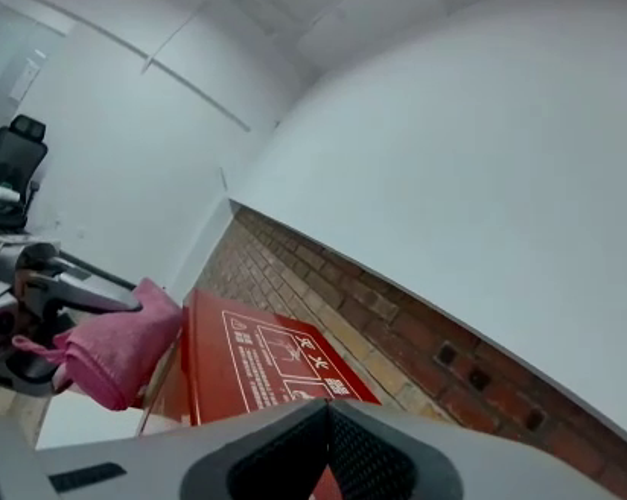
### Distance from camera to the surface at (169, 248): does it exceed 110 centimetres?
yes

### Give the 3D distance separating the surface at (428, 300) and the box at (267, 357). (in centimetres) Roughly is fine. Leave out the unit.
26

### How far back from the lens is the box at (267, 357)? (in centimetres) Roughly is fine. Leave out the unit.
20

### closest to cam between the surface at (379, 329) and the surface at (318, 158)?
surface at (379, 329)

